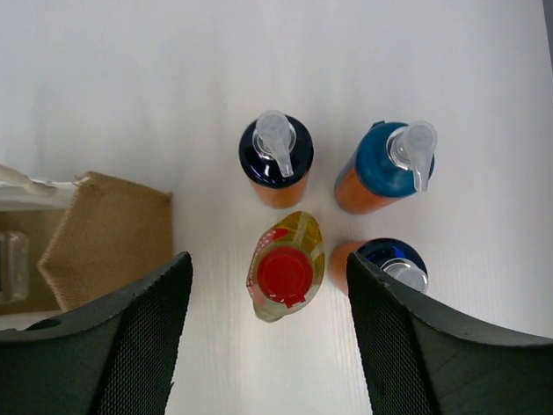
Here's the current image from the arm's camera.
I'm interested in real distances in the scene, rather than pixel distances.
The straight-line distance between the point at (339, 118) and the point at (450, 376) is 13.9 inches.
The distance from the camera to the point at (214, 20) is 16.1 inches.
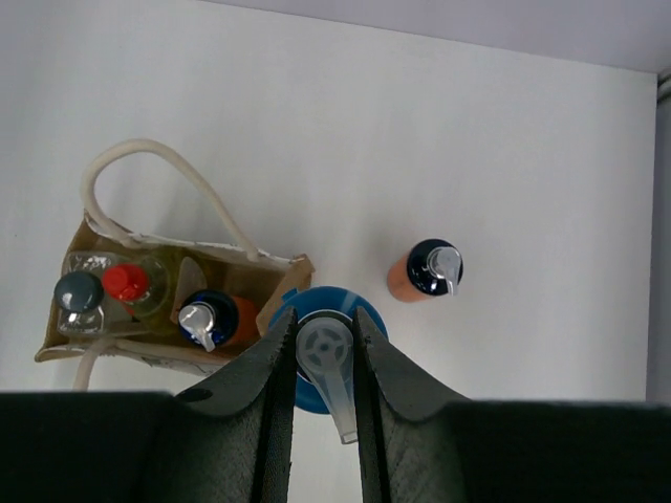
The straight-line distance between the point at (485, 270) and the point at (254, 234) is 11.9 inches.
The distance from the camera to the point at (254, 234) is 20.8 inches.
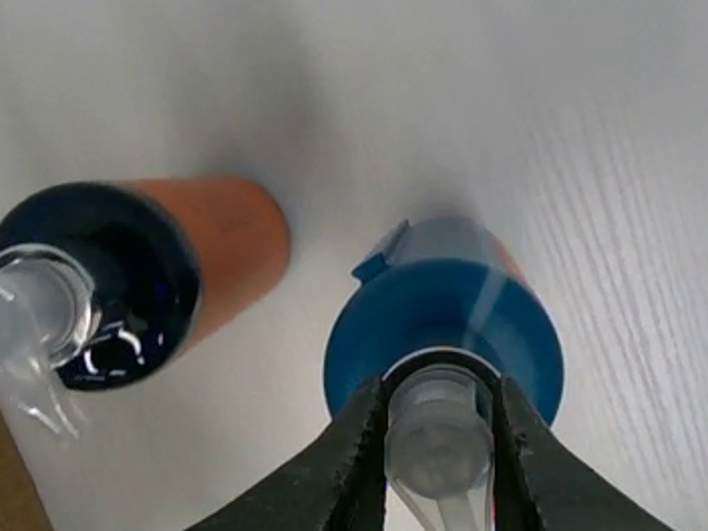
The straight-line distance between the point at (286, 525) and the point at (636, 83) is 11.0 inches.
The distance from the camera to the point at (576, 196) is 12.6 inches.
